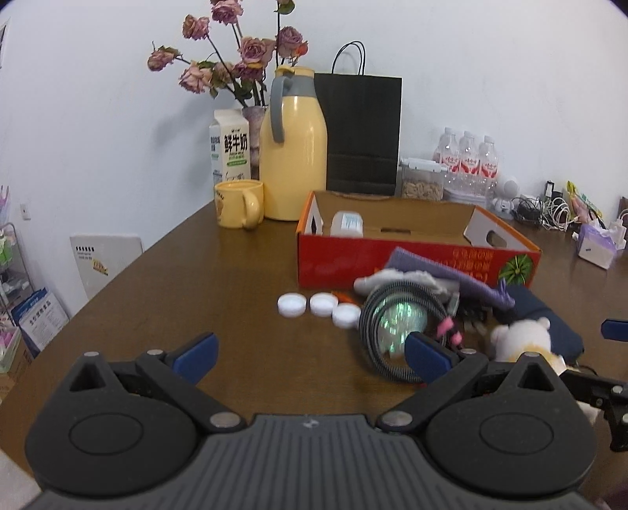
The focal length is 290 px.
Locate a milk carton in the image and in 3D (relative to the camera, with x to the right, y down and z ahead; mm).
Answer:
(232, 149), at (-178, -251, 603)

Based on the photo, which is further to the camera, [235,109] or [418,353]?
[235,109]

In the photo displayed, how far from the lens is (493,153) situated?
678mm

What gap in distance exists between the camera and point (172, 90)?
0.698 metres

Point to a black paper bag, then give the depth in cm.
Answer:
[359, 133], 63.3 cm

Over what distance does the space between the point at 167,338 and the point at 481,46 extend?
3.260 feet

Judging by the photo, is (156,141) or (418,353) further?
(156,141)

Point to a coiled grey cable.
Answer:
[393, 330]

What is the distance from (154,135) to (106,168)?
0.248 metres

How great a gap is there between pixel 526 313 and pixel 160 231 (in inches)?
39.42

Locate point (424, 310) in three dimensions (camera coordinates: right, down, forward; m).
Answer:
(0.101, 0.043, 0.249)

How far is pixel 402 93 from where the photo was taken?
67.1 centimetres

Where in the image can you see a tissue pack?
[597,243]

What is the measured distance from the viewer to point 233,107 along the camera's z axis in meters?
0.720

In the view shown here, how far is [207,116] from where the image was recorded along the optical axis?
2.409 ft

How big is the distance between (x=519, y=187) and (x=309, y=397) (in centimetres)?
91.3

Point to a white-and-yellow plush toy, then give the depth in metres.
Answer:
[522, 337], 0.194 metres

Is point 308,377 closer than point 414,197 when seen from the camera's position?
Yes

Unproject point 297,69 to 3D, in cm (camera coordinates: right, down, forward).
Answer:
(-2.8, -37.0, 47.4)

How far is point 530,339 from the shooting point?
7.41 inches

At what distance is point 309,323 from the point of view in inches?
11.61

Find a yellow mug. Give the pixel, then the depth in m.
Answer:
(238, 204), 0.518 m

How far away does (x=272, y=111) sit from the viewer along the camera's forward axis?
0.460 meters
